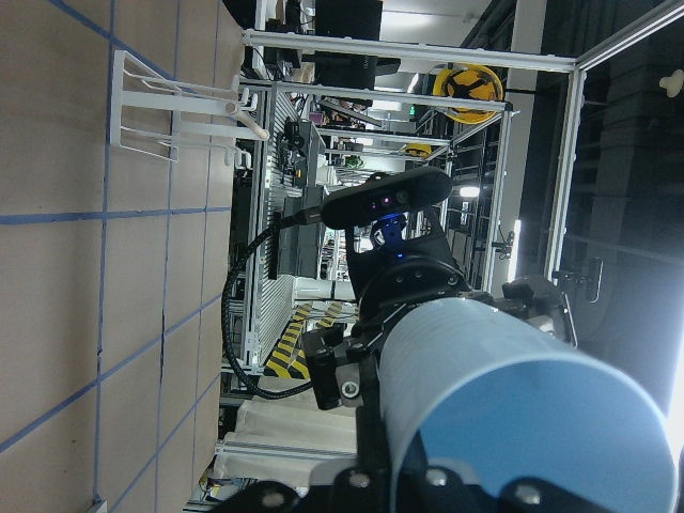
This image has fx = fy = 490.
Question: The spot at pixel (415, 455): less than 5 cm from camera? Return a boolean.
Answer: False

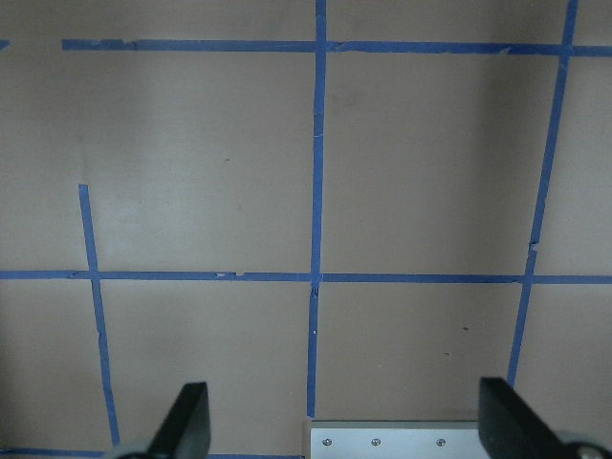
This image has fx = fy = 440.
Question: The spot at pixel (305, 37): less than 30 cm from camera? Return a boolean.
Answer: False

